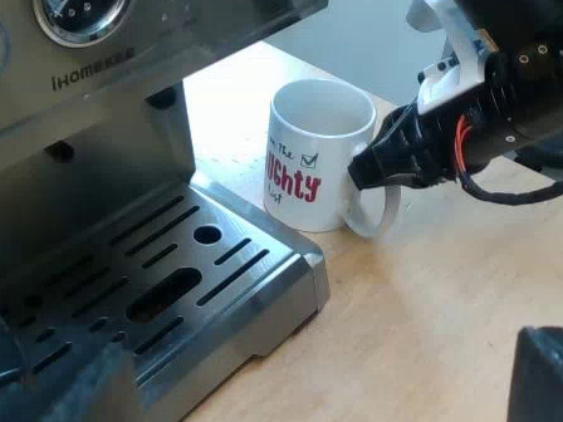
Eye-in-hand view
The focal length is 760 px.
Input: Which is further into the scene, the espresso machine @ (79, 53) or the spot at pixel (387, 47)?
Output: The spot at pixel (387, 47).
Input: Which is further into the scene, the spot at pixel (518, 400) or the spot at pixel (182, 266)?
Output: The spot at pixel (182, 266).
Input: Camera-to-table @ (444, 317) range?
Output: About 0.545 m.
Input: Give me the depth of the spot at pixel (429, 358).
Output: About 0.514 m.
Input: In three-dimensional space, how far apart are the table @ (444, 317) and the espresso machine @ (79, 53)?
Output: About 0.351 m.
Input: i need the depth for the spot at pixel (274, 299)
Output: About 0.476 m.
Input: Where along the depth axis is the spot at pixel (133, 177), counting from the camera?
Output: About 0.511 m.
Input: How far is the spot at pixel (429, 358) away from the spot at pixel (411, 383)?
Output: About 0.026 m.
